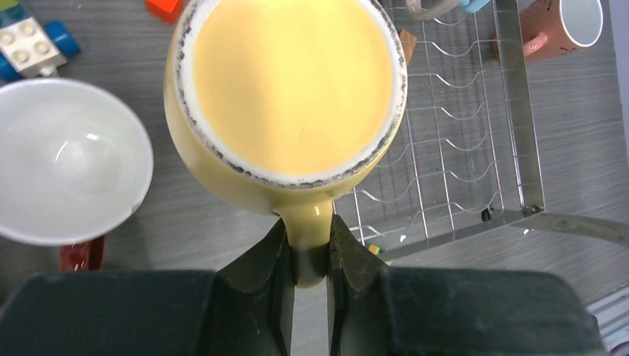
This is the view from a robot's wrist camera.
1. What's the camera depth reading for the point at column 30, row 213 in centimeters? Answer in JSON.
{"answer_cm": 21.2}
2. What depth would a depth sensor at the camera report for the point at column 564, row 52 in centimeters? Answer in JSON.
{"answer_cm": 40.4}
3. I need to know: is the point at column 107, row 45 nearer the camera than the point at column 404, row 120 is? Answer in JSON.
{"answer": true}
4. Quick sanity check: the point at column 214, row 211 more than 50 cm out from the camera? Answer in JSON.
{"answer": false}
5. Could you estimate how far the point at column 280, row 207 is from the camera in centimeters? Answer in JSON.
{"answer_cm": 10.4}
6. What is the Euclidean distance between the point at column 30, row 213 and the point at column 214, row 211 in centimeters? Answer in JSON.
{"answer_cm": 14.5}
7. camera to the point at column 346, row 39 distance pls
I need it in centimeters. Answer in JSON.
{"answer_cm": 9.9}
